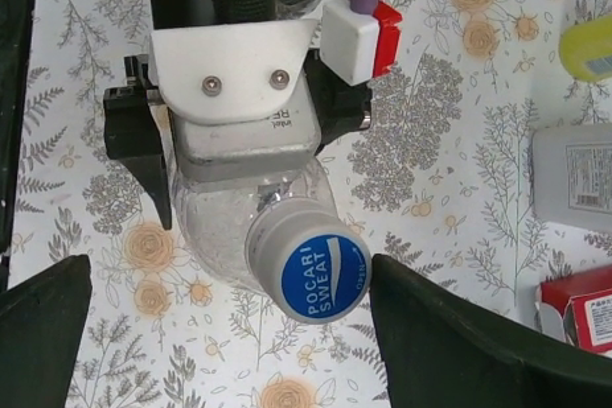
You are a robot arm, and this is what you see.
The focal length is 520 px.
1. For the white bottle located at <592, 169> to stay on its side of the gripper but get farther away, must it move left or right in the camera's view?
right
2. Someone directly in front of the camera, looking back at it, wants to face the red box located at <604, 306>. Should they turn right or left?
left
3. Looking through the wrist camera, on which side of the gripper would you find the white bottle located at <592, 169>: left or right?
right
